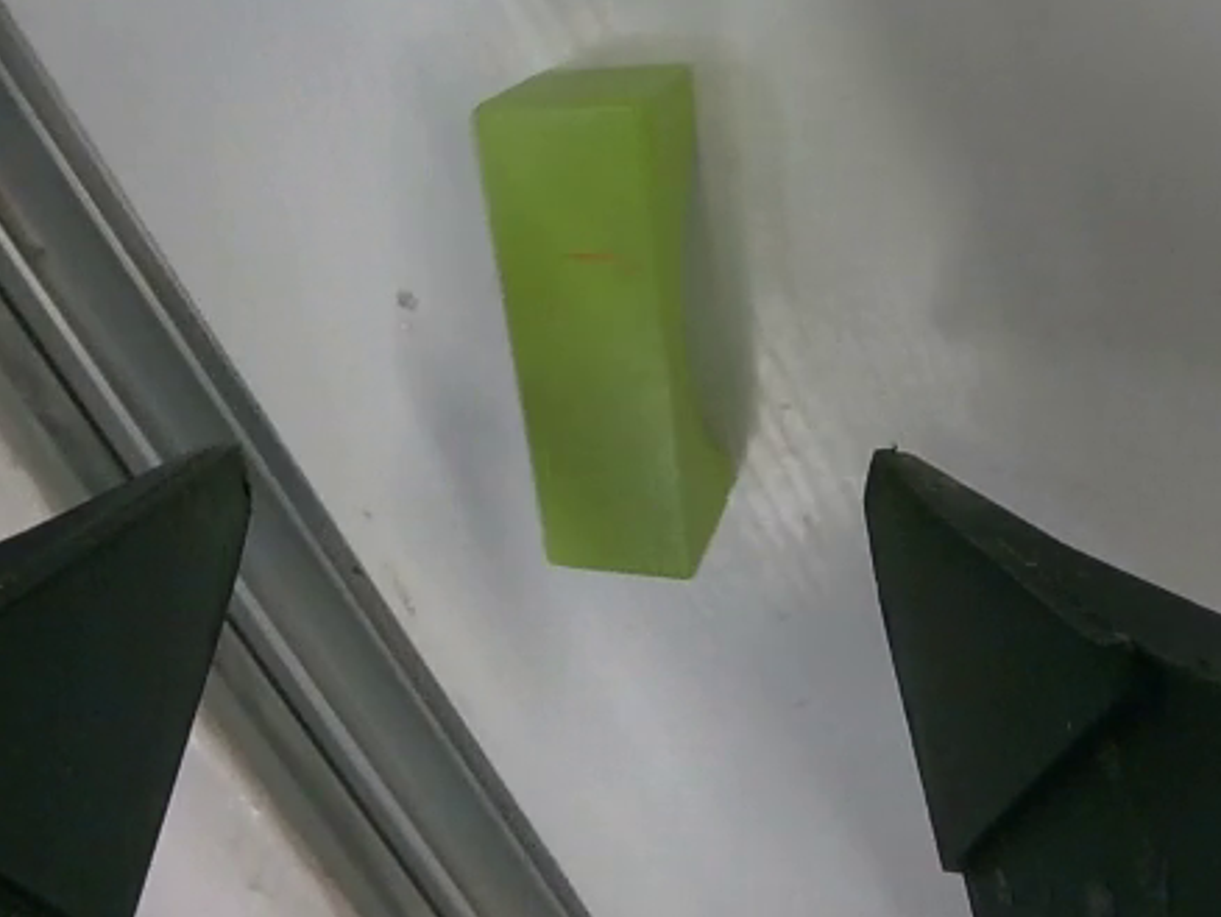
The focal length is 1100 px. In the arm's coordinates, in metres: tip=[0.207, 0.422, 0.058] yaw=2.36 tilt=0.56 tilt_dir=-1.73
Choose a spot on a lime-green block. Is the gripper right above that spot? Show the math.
Lime-green block: at (606, 319)
Spot straight below the gripper: (589, 424)
Error right in the picture ≈ 0.002 m
Error up in the picture ≈ 0.018 m
Picture right, in the arm's axes = (cos(yaw), sin(yaw)) = (cos(2.36), sin(2.36)) = (-0.710, 0.704)
Picture up, in the arm's axes = (-sin(yaw), cos(yaw)) = (-0.704, -0.710)
Move = error right × picture right + error up × picture up = 0.002 × (-0.710, 0.704) + 0.018 × (-0.704, -0.710) = (-0.014, -0.011) m
Target = tip + move = (0.207, 0.422) + (-0.014, -0.011) = (0.193, 0.411) m
Length of the move = √((-0.014)² + (-0.011)²) = 0.018 m
Lined up (within 0.02 m)? 0.018 < 0.02, so yes
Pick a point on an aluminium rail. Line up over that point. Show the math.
Aluminium rail: at (96, 344)
Spot straight below the gripper: (589, 424)
Error right in the picture ≈ -0.127 m
Error up in the picture ≈ -0.020 m, after correcting for the viewing angle (in raw pixels, the point is above the landing spot)
Picture right, in the arm's axes = (cos(yaw), sin(yaw)) = (cos(2.36), sin(2.36)) = (-0.710, 0.704)
Picture up, in the arm's axes = (-sin(yaw), cos(yaw)) = (-0.704, -0.710)
Move = error right × picture right + error up × picture up = -0.127 × (-0.710, 0.704) + (-0.020) × (-0.704, -0.710) = (0.104, -0.075) m
Target = tip + move = (0.207, 0.422) + (0.104, -0.075) = (0.311, 0.347) m
Length of the move = √(0.104² + (-0.075)²) = 0.128 m
Lined up already (within 0.02 m)? 0.128 ≥ 0.02, so no
